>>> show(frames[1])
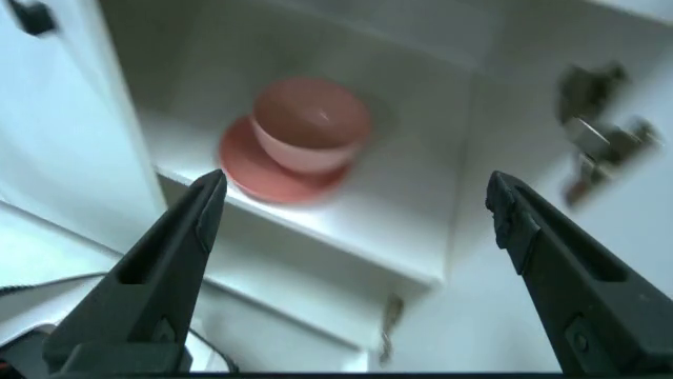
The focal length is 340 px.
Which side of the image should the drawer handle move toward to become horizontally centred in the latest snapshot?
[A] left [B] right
B
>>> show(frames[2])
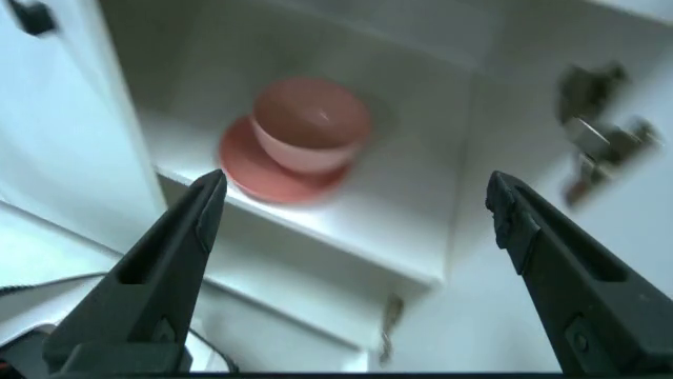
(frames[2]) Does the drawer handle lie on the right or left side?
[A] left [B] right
A
